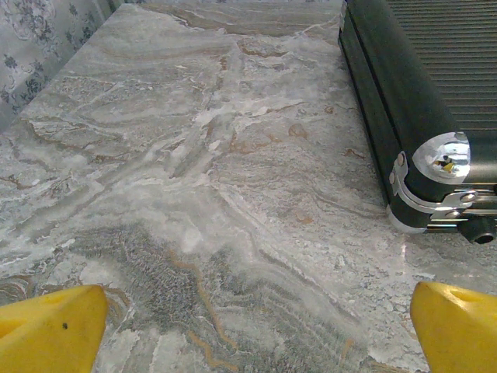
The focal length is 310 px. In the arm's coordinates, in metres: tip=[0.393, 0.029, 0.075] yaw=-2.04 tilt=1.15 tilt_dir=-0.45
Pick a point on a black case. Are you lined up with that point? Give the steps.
Black case: pixel (404, 85)
Spot straight below the gripper: (261, 347)
Gap right in the picture ≈ 0.073 m
Gap up in the picture ≈ 0.101 m
Picture right, in the arm's axes = (cos(yaw), sin(yaw)) = (cos(-2.04), sin(-2.04)) = (-0.452, -0.892)
Picture up, in the arm's axes = (-sin(yaw), cos(yaw)) = (0.892, -0.452)
Move = gap right × picture right + gap up × picture up = 0.073 × (-0.452, -0.892) + 0.101 × (0.892, -0.452) = (0.057, -0.111) m
Goal = tip + move = (0.393, 0.029) + (0.057, -0.111) = (0.450, -0.082) m
Length of the move = √(0.057² + (-0.111)²) = 0.125 m
Lined up (within 0.02 m)? 0.125 ≥ 0.02, so no
